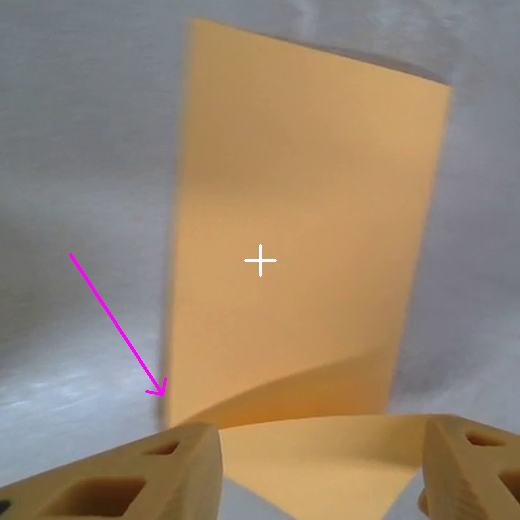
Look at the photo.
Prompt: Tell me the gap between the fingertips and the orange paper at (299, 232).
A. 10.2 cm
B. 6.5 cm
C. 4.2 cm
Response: B

